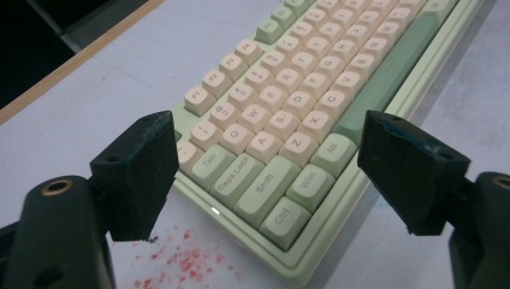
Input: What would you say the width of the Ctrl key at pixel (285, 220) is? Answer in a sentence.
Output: I'd say 1.6 centimetres.
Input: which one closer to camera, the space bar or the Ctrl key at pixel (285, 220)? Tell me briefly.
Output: The Ctrl key, I think.
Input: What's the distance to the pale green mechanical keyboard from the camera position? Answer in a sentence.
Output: It's about 18.4 centimetres away.
